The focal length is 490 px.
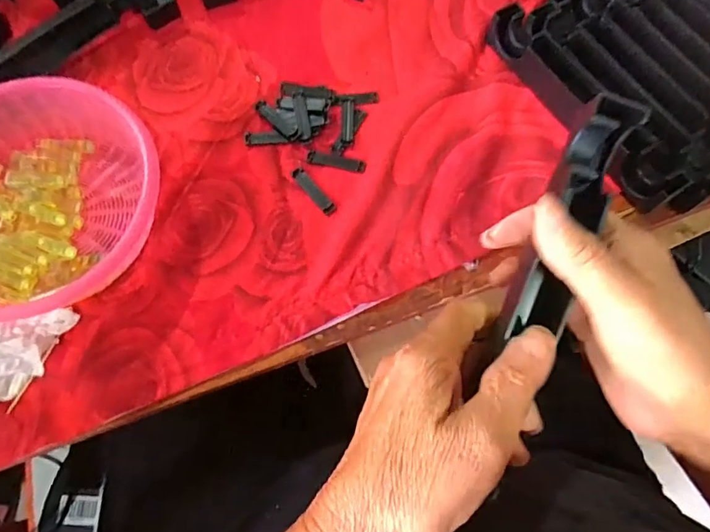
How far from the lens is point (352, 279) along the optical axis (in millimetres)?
348

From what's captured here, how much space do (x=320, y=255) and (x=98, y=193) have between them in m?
0.174

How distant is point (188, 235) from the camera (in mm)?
356

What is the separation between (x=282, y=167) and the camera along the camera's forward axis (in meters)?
0.379

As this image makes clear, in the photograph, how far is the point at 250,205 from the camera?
1.210 feet

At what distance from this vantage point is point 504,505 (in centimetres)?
24.4

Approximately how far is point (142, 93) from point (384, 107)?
19.9 centimetres

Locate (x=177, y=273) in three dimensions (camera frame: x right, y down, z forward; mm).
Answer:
(-126, 5, 345)

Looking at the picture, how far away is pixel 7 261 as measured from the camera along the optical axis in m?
0.334

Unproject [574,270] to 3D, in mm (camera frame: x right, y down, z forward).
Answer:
(97, 2, 216)

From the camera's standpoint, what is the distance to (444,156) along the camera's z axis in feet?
1.246

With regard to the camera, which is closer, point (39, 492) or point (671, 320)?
point (671, 320)

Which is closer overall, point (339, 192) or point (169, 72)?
point (339, 192)

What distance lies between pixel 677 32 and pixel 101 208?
469 millimetres

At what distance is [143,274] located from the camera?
0.344 meters

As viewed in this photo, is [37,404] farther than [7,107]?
No

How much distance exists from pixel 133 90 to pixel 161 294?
18.1 centimetres

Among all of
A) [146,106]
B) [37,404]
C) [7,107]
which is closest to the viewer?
[37,404]

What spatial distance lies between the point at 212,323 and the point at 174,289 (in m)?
0.037

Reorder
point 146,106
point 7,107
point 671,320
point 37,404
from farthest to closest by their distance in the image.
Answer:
point 146,106 → point 7,107 → point 37,404 → point 671,320

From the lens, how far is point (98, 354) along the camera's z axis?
326 millimetres

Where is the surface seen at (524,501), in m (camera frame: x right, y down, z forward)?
(0.086, 0.119, 0.246)

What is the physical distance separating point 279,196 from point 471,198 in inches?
5.74
